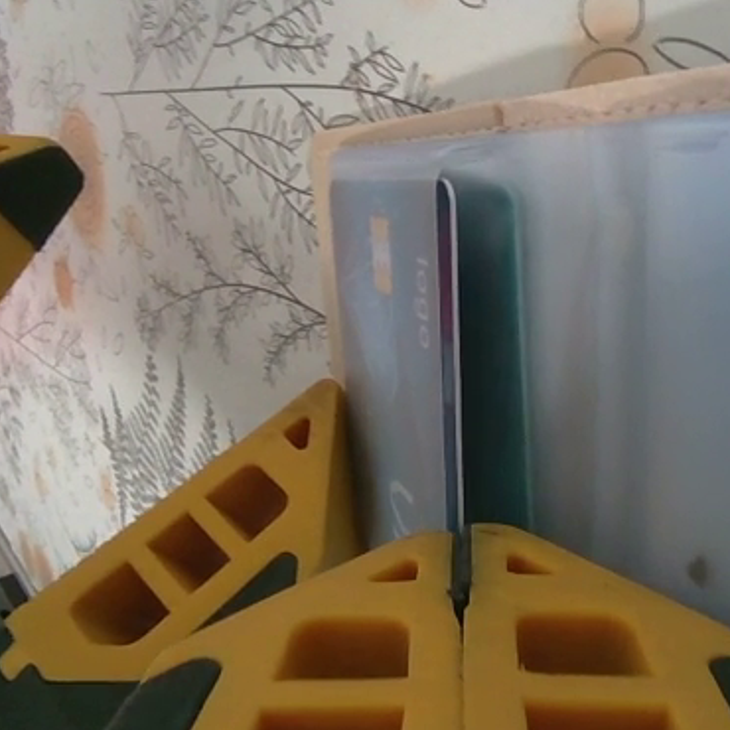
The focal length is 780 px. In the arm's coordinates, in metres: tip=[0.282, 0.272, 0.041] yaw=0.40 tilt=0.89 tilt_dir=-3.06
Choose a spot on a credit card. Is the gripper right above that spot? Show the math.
Credit card: at (450, 350)
Spot straight below the gripper: (542, 530)
Error right in the image ≈ -0.014 m
Error up in the image ≈ 0.022 m
Image right, in the arm's axes = (cos(yaw), sin(yaw)) = (cos(0.40), sin(0.40)) = (0.921, 0.389)
Image up, in the arm's axes = (-sin(yaw), cos(yaw)) = (-0.389, 0.921)
Move = error right · image right + error up · image up = -0.014 · (0.921, 0.389) + 0.022 · (-0.389, 0.921) = (-0.021, 0.015) m
Target = tip + move = (0.282, 0.272) + (-0.021, 0.015) = (0.261, 0.287) m
Distance to move = √((-0.021)² + 0.015²) = 0.026 m
Lined up (within 0.02 m)? 0.026 ≥ 0.02, so no
